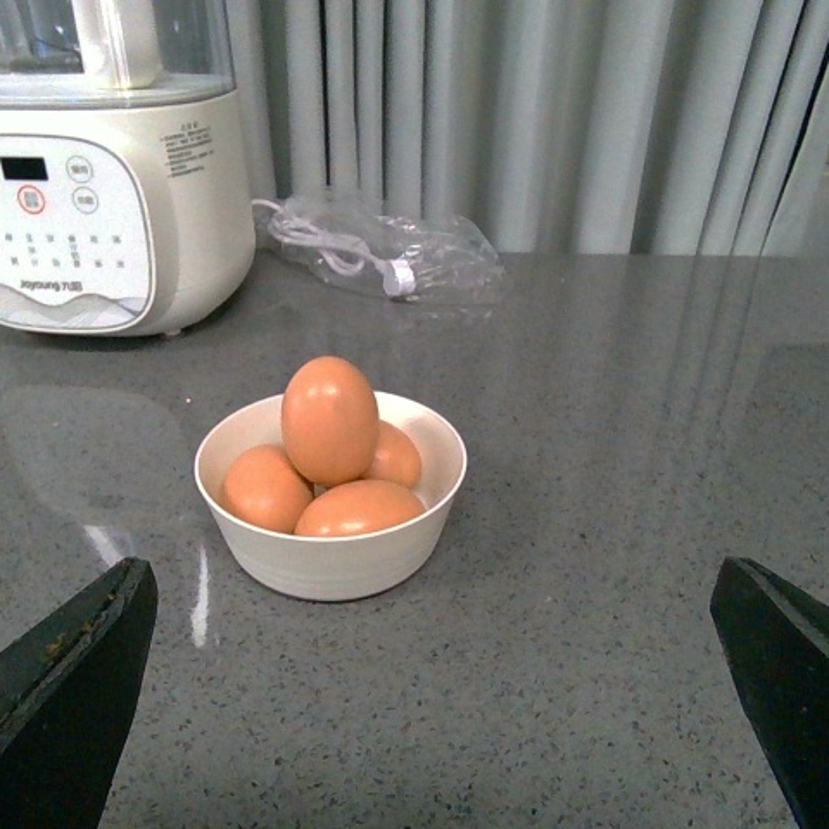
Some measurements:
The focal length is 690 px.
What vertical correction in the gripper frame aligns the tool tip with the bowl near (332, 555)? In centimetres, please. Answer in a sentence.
The up/down move of the end effector in its own frame that lines it up with the bowl near (332, 555) is 10.5 cm down.
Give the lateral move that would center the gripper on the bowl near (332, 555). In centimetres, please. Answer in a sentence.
The left/right gap between the gripper fingers and the bowl near (332, 555) measures 2.1 cm left.
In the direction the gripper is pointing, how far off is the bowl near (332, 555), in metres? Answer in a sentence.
Along where the gripper points, the separation between its tips and the bowl near (332, 555) is 0.126 m.
